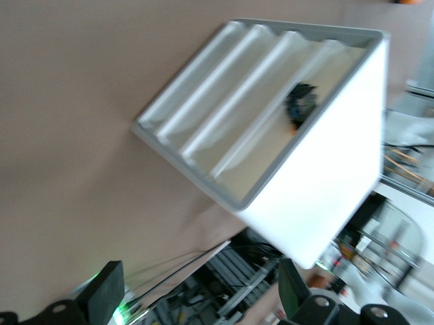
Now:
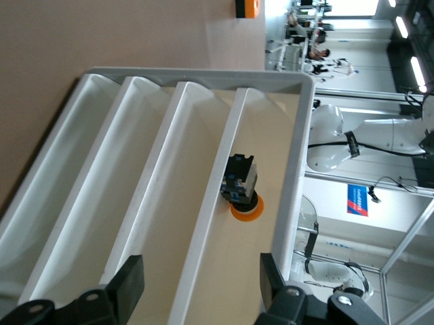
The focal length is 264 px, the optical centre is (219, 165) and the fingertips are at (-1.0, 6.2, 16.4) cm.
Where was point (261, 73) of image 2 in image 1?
[345, 28]
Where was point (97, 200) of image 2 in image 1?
[209, 97]
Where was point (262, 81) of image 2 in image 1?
[344, 35]
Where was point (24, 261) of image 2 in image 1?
[162, 120]
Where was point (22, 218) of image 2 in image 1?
[169, 98]
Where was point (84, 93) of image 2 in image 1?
[224, 32]
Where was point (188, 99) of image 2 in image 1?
[289, 45]
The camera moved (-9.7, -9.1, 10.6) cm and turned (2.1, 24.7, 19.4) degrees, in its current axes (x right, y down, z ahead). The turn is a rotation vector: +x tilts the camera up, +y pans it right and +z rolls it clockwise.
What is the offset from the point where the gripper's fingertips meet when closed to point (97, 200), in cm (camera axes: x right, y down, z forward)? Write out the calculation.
Same point in image 1: (209, 97)
Lens distortion: small
Corrected for the turn = (209, 97) rotated by (-2.1, -24.7, -19.4) degrees = (63, 128)
Disparity in y = 128 - 200 = -72 px
Pixels from centre = 128 - 165 = -37 px
Depth = (focal length × move down - pixels from centre × move ahead) / disparity = (264 × (-9.1) - (-37) × 10.6) / (-72) = (-2402.4 - (-392.2)) / (-72) = -2010.2 / (-72) = 27.9 cm
Right of the camera = (x - centre x) × depth / focal length = (97 - 219) × 27.9 / 264 = -12.9 cm
Down from the camera = (y - centre y) × depth / focal length = (200 - 165) × 27.9 / 264 = 3.7 cm
From the fingertips = (right, down, depth) - fingertips = (-12.9, 3.7, 27.9) - (-1.0, 6.2, 16.4) = (-11.9, -2.5, 11.5) cm
Between the fingers? no
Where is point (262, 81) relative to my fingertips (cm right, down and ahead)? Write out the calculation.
Same point in image 1: (344, 35)
Lens distortion: small
Corrected for the turn = (344, 35) rotated by (-2.1, -24.7, -19.4) degrees = (180, 42)
Disparity in x = 180 - 262 = -82 px
Pixels from centre = 180 - 219 = -39 px
Depth = (focal length × move right - pixels from centre × move ahead) / disparity = (264 × (-9.7) - (-39) × 10.6) / (-82) = (-2560.8 - (-413.4)) / (-82) = -2147.4 / (-82) = 26.2 cm
Right of the camera = (x - centre x) × depth / focal length = (262 - 219) × 26.2 / 264 = 4.3 cm
Down from the camera = (y - centre y) × depth / focal length = (81 - 165) × 26.2 / 264 = -8.3 cm
From the fingertips = (right, down, depth) - fingertips = (4.3, -8.3, 26.2) - (-1.0, 6.2, 16.4) = (5.3, -14.5, 9.8) cm
Between the fingers? no
